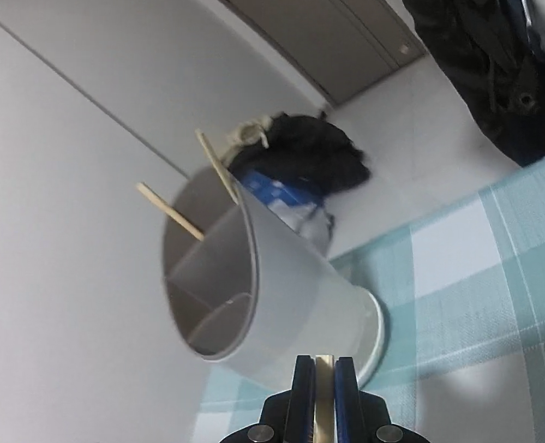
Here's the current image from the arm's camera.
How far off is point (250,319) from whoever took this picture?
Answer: It's roughly 183 mm from the lens.
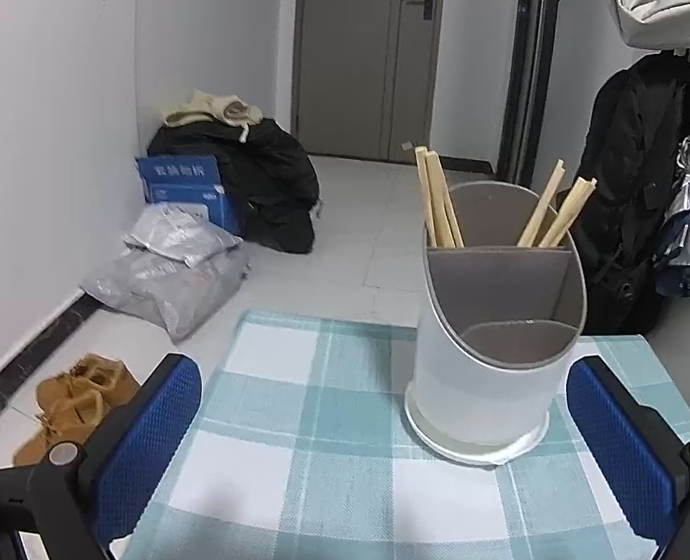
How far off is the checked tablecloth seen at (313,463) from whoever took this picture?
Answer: It's roughly 289 mm from the lens.
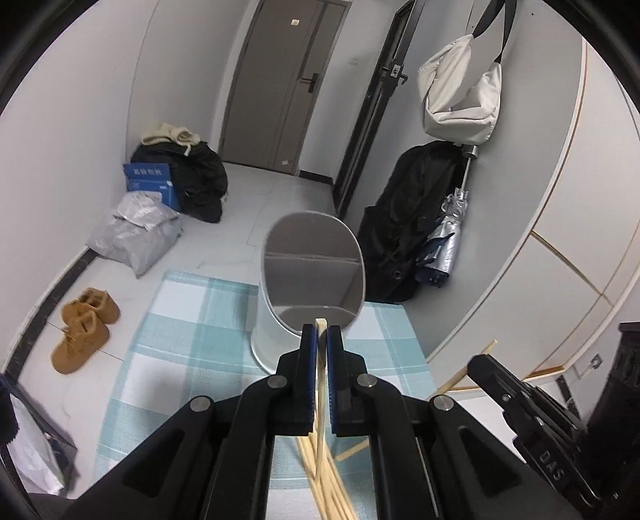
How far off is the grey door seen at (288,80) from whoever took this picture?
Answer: It's roughly 1786 mm from the lens.
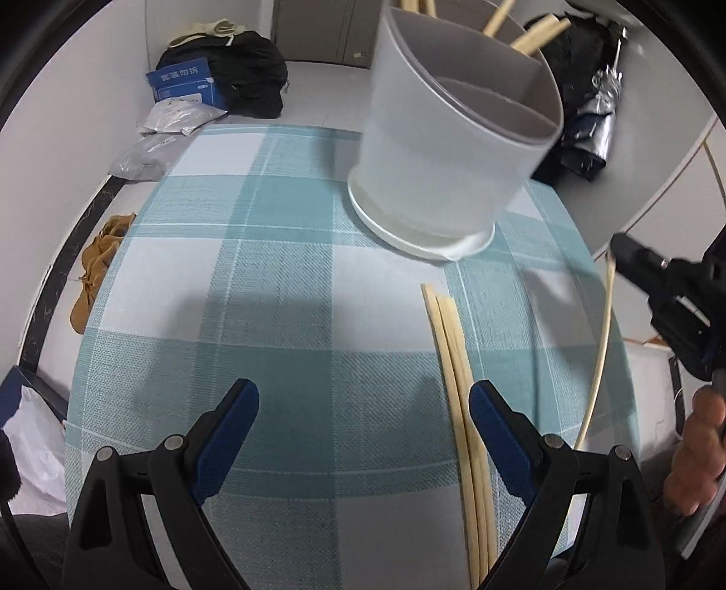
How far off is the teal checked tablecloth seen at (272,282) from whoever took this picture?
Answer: It's roughly 154 mm from the lens.
